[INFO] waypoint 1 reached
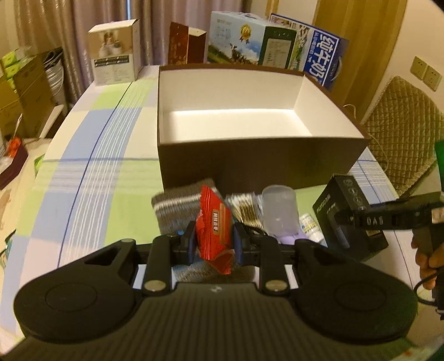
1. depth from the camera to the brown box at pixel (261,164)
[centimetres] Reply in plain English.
Somewhere near 26.3 centimeters.
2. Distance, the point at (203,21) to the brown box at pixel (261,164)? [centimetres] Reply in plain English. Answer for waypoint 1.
Somewhere around 134.8 centimeters.
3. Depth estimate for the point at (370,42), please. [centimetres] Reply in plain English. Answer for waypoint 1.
Approximately 57.0 centimeters.
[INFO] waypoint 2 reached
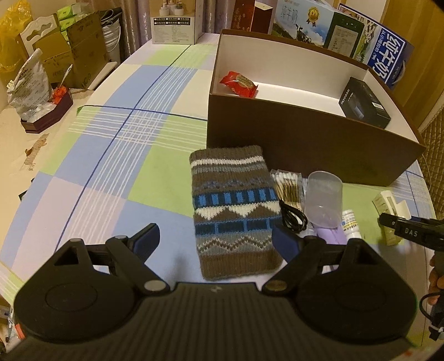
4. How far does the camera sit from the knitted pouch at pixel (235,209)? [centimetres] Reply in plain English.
20.0 centimeters or so.
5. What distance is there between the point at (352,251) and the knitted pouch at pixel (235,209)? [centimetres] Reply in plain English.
About 13.4 centimeters, straight-line.
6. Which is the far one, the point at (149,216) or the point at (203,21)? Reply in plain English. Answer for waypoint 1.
The point at (203,21) sits farther back.
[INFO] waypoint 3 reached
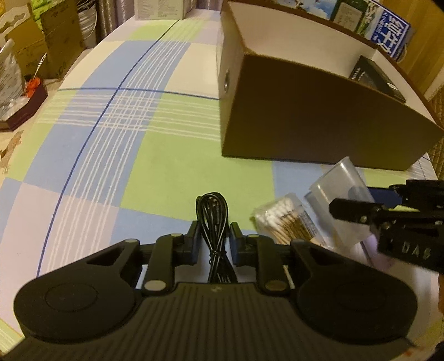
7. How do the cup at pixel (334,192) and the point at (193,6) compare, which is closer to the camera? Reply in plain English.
the cup at pixel (334,192)
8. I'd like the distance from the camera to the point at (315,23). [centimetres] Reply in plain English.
It's roughly 26.5 centimeters from the lens.
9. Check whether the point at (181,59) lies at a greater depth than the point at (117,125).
Yep
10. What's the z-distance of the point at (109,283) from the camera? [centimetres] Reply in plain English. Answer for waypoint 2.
Depth: 5.5 centimeters.
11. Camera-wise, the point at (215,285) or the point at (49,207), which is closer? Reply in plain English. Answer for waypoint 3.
The point at (215,285), I think.
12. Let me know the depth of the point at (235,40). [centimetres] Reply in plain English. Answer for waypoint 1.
The camera is 50.8 centimeters from the point at (235,40).
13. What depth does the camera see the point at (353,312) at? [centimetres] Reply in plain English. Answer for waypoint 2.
I'd say 4.0 centimeters.
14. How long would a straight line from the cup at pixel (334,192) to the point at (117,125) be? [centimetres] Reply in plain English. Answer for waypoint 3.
About 24.5 centimeters, straight-line.
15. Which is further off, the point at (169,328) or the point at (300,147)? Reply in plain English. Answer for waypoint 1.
The point at (300,147) is further.
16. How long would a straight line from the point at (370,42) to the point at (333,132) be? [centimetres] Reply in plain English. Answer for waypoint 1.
It's about 68.2 centimeters.
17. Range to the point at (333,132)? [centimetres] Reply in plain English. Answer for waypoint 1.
Somewhere near 38.4 centimeters.
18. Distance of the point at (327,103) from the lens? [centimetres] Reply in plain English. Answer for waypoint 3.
It's 14.9 centimeters away.
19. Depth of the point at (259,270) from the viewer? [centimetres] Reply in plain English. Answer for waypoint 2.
Looks like 19.3 centimeters.
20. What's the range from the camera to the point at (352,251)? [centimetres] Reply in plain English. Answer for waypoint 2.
7.3 centimeters, roughly.
